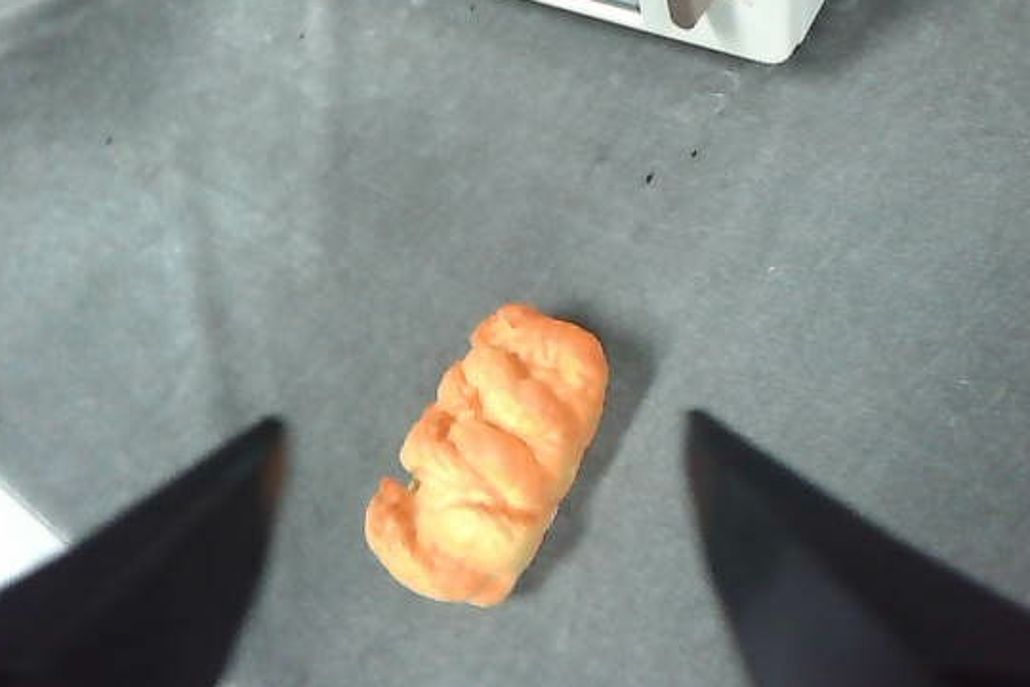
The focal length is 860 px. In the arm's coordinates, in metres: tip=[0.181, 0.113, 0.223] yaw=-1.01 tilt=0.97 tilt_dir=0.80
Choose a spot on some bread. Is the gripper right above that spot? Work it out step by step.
Bread: at (491, 451)
Where the gripper would land: (680, 636)
Gap right in the image ≈ -0.053 m
Gap up in the image ≈ 0.053 m
Image right, in the arm's axes = (cos(yaw), sin(yaw)) = (cos(-1.01), sin(-1.01)) = (0.532, -0.847)
Image up, in the arm's axes = (-sin(yaw), cos(yaw)) = (0.847, 0.532)
Move = gap right · image right + gap up · image up = -0.053 · (0.532, -0.847) + 0.053 · (0.847, 0.532) = (0.017, 0.073) m
New position = tip + move = (0.181, 0.113) + (0.017, 0.073) = (0.198, 0.186) m
Distance to move = √(0.017² + 0.073²) = 0.075 m
Lined up (within 0.02 m)? 0.075 ≥ 0.02, so no
